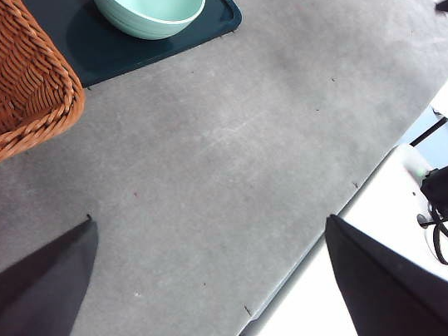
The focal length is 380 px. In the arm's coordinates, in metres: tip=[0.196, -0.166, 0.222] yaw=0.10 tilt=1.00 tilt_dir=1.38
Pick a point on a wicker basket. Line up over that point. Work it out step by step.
Wicker basket: at (12, 91)
Spot straight below the gripper: (104, 317)
Error right in the picture ≈ -0.101 m
Error up in the picture ≈ 0.155 m
Picture right, in the arm's axes = (cos(yaw), sin(yaw)) = (cos(0.10), sin(0.10)) = (0.995, 0.100)
Picture up, in the arm's axes = (-sin(yaw), cos(yaw)) = (-0.100, 0.995)
Move = error right × picture right + error up × picture up = -0.101 × (0.995, 0.100) + 0.155 × (-0.100, 0.995) = (-0.116, 0.144) m
New position = tip + move = (0.196, -0.166) + (-0.116, 0.144) = (0.080, -0.022) m
Distance to move = √((-0.116)² + 0.144²) = 0.185 m
Lined up before moving (within 0.02 m)? 0.185 ≥ 0.02, so no
